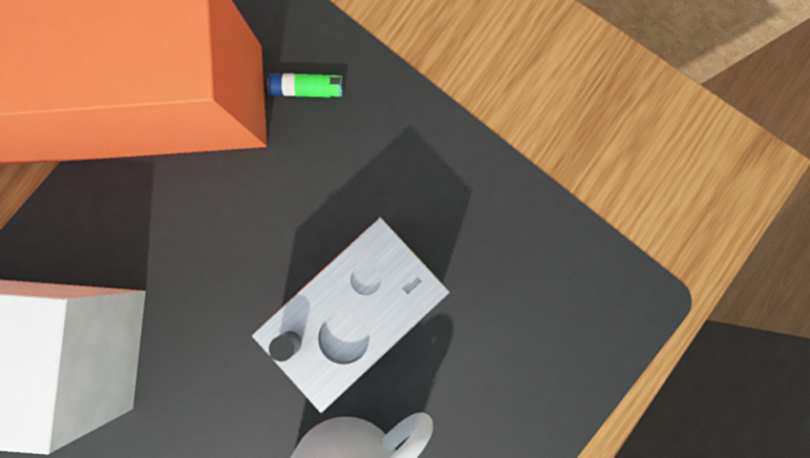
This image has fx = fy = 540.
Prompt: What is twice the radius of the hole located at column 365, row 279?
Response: 1.7 cm.

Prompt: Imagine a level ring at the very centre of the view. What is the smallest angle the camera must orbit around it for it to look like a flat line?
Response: 86 degrees.

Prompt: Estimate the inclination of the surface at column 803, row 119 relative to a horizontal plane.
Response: 0 degrees.

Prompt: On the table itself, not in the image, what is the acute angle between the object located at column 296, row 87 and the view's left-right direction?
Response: 2 degrees.

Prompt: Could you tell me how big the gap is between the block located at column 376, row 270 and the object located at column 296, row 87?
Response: 9.3 cm.

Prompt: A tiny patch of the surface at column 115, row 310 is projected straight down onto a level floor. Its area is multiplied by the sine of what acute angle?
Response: 0 degrees.

